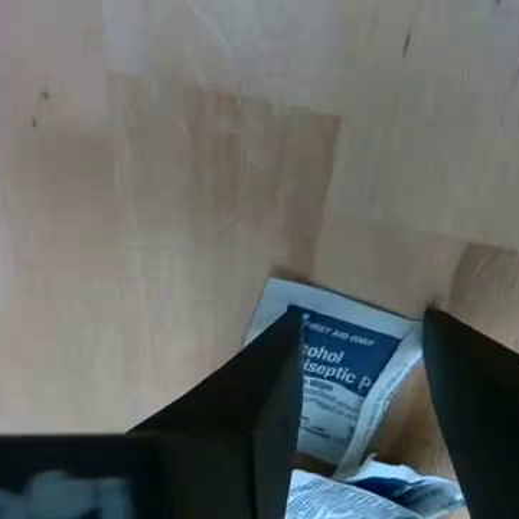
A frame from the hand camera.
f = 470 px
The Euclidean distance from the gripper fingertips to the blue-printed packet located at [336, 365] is 1.2 centimetres.
